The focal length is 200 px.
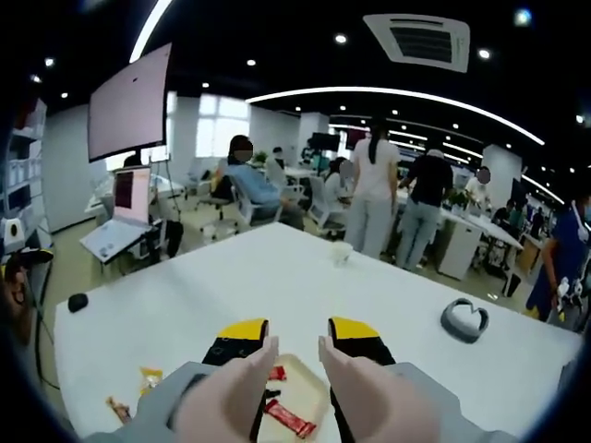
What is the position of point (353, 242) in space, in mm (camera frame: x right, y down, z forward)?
(538, 136, 1879)

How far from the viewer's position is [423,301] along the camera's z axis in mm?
538

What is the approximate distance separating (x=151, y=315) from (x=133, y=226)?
431mm

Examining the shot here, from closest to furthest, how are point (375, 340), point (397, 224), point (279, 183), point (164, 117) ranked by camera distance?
point (375, 340) < point (164, 117) < point (397, 224) < point (279, 183)

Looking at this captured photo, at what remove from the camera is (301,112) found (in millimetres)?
5646

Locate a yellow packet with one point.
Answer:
[150, 377]

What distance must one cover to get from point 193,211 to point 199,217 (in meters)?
0.354

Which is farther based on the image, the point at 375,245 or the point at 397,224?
the point at 397,224

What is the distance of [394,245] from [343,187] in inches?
46.07

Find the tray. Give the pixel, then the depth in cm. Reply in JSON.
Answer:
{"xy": [319, 392], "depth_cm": 26.7}

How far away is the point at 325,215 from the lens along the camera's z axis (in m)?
2.074

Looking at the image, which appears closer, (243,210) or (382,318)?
(382,318)

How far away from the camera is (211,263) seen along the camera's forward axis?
650mm

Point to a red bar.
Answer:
[288,419]

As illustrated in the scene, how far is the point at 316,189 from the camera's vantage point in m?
2.160

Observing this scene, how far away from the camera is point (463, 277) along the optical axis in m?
1.818

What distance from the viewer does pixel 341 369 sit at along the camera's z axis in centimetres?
6.5

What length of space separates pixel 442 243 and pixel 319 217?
70.01 inches

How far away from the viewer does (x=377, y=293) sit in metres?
0.579

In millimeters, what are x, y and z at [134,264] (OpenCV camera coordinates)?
(-1339, 293, 1156)

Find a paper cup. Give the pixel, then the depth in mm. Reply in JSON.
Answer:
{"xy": [343, 254], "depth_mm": 703}
